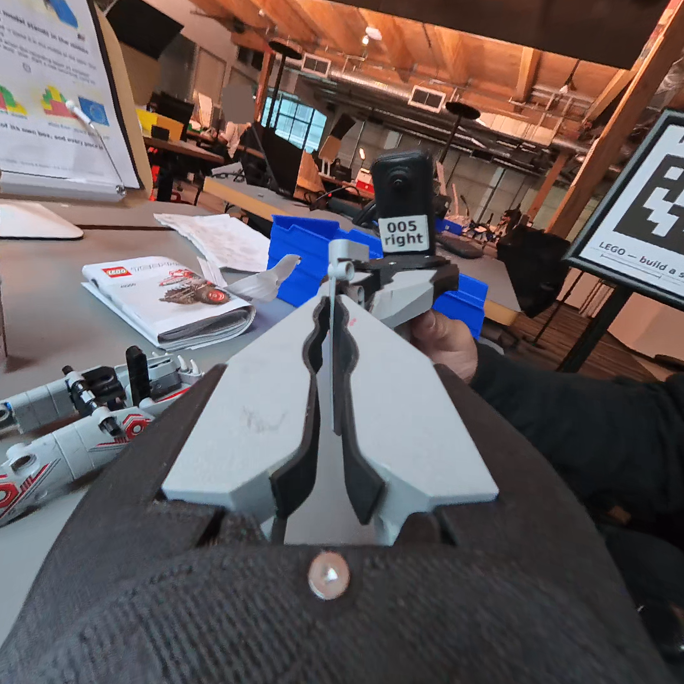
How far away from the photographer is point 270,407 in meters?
0.082

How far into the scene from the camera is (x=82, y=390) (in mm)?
174

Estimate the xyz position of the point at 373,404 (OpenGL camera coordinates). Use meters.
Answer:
(0.007, -0.015, -0.084)

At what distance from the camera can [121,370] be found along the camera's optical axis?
20.4 centimetres

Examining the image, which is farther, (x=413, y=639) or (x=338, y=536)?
(x=338, y=536)

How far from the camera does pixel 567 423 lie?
32.8 cm

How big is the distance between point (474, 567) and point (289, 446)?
3.8 centimetres

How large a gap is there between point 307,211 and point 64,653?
942mm

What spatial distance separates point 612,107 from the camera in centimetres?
461.6

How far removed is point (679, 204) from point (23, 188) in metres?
0.965

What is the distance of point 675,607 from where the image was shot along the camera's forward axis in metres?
0.230

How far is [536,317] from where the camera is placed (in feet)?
14.075

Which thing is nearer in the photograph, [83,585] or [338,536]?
[83,585]

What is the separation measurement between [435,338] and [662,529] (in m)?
0.298

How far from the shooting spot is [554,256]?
2836 mm

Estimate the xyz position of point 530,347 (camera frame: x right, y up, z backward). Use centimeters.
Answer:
(179.6, -4.7, -339.9)

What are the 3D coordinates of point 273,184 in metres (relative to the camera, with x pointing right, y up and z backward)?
(-0.184, 0.420, -0.914)

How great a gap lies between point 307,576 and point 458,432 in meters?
0.043

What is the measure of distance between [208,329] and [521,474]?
301 mm

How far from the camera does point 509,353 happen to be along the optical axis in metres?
3.041
